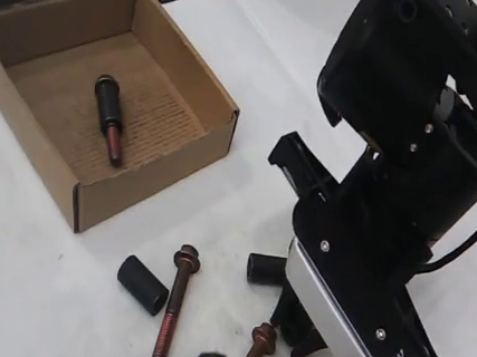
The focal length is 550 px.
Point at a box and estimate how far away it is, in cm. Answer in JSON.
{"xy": [28, 113], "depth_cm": 33.3}
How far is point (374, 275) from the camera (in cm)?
24.9
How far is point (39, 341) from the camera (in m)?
0.314
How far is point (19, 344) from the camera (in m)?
0.311
